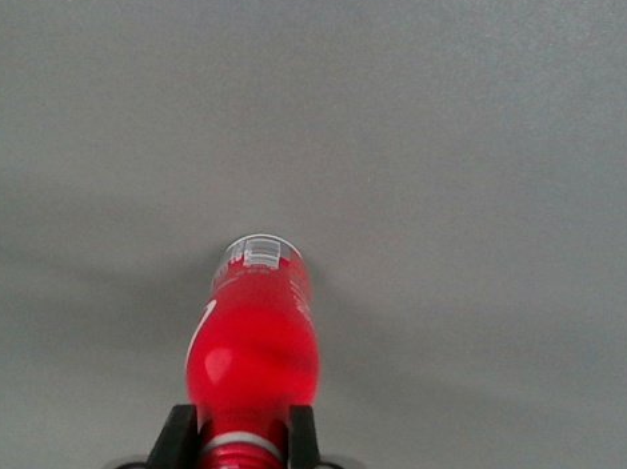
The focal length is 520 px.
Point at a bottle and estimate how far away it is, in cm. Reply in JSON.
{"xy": [254, 349], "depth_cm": 16.7}
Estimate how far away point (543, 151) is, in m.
0.28
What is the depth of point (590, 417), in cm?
33.0
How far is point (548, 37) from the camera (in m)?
0.26
